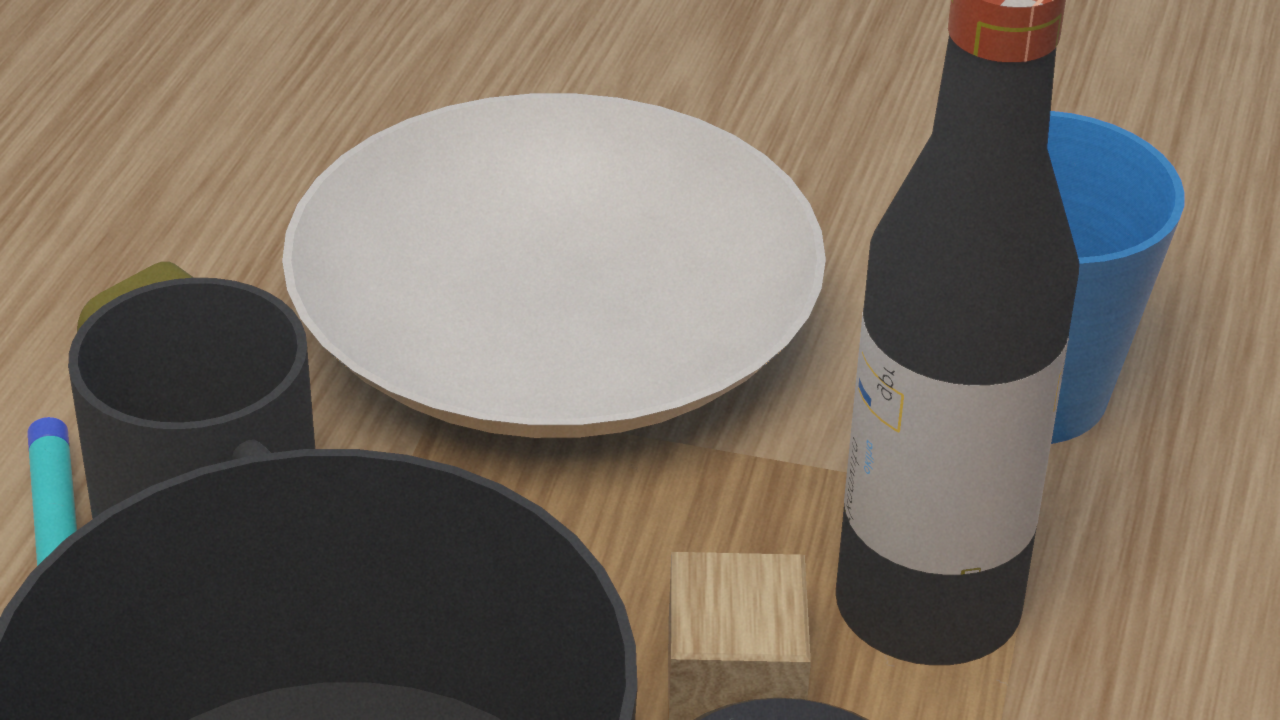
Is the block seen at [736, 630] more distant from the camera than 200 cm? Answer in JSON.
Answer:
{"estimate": false}
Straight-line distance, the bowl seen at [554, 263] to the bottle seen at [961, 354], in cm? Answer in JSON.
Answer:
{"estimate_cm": 25.9}
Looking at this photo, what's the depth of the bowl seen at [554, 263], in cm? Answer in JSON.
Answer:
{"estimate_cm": 94.6}
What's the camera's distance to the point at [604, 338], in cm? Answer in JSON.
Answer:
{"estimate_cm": 91.4}
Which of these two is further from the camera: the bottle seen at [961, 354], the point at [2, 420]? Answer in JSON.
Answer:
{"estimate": "point at [2, 420]"}
